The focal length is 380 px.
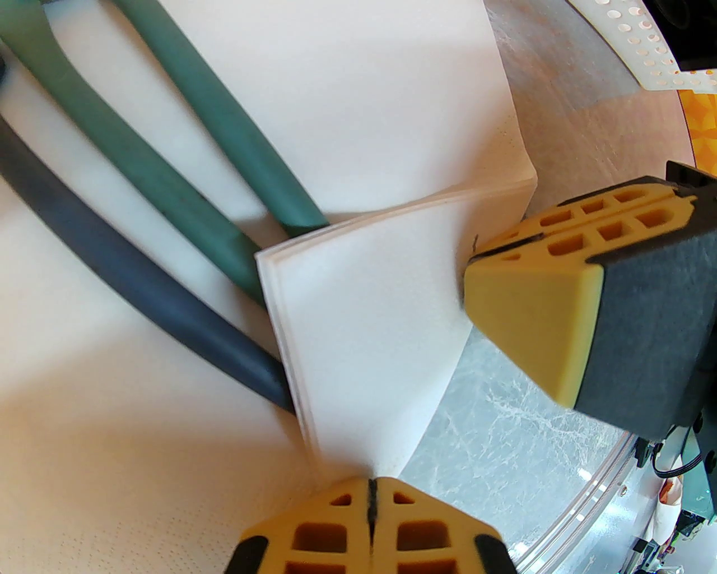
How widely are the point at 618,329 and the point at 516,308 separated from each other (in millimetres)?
25

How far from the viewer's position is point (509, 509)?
0.433 ft

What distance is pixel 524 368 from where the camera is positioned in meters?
0.082

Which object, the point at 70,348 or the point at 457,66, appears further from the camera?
the point at 457,66

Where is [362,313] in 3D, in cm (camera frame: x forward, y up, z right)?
(8.0, -0.3, 0.0)

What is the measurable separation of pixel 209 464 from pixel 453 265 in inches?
2.96

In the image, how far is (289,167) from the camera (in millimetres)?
73

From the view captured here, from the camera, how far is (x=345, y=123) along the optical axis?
7.8 cm

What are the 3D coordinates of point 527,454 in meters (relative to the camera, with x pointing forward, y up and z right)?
(0.131, -0.062, 0.067)

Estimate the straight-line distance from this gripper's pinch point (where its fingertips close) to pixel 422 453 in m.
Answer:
0.025

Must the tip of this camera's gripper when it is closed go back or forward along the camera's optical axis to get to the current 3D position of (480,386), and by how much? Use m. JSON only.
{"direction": "forward", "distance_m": 0.018}

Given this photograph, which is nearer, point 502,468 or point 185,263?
point 185,263

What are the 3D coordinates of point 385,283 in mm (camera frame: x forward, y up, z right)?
(82, 4, 5)

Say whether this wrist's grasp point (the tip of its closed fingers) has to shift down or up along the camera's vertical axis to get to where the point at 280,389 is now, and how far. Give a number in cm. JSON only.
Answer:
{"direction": "up", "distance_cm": 2.7}

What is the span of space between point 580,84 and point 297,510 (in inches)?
7.78

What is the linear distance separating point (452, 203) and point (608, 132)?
0.135 meters

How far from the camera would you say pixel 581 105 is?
131 mm

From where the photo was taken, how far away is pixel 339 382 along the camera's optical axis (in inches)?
3.12

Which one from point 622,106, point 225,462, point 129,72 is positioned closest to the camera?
point 129,72

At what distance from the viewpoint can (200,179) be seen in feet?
0.212

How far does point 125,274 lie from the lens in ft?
0.187

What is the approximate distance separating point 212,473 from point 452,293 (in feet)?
0.240

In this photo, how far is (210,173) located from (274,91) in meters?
0.023

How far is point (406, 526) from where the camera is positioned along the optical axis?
0.067 meters

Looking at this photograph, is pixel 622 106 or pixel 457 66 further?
pixel 622 106

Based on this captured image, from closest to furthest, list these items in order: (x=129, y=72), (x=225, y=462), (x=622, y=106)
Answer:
(x=129, y=72), (x=225, y=462), (x=622, y=106)

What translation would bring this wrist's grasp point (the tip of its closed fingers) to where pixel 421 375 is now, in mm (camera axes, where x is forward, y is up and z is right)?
(2, 27, 20)
